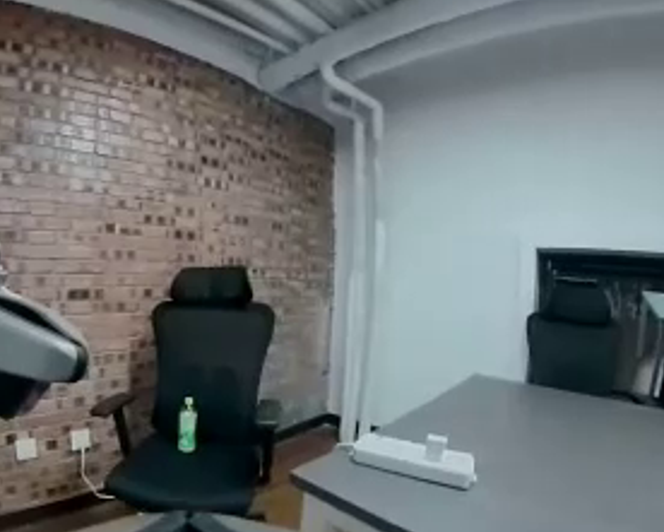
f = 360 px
Q1. What distance separates the spot at pixel x=282, y=309 from the camera? Answer in a sentence.
A1. The camera sees the spot at pixel x=282, y=309 at a depth of 2.25m.

Q2. the spot at pixel x=152, y=83 further than 3m from cam
A2. No.

Q3. How much deeper does the spot at pixel x=506, y=263 sit in the image than the spot at pixel x=131, y=256? Answer in a sentence.
A3. The spot at pixel x=506, y=263 is farther from the camera than the spot at pixel x=131, y=256 by 0.63m.

